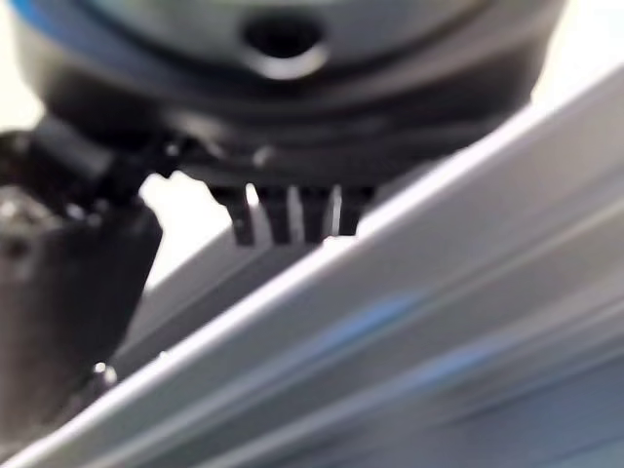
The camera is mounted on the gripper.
The image puts the point at [586, 159] at a depth of 16.6 centimetres.
The image puts the point at [141, 230] at a depth of 6.2 centimetres.
The image puts the point at [136, 240] at a depth of 6.2 centimetres.
The image puts the point at [612, 144] at a depth of 16.1 centimetres.
The image puts the point at [595, 31] at a depth of 15.5 centimetres.
The image puts the point at [139, 241] at a depth of 6.3 centimetres.
Relative to the camera, the point at [613, 245] sits at a depth of 17.1 centimetres.
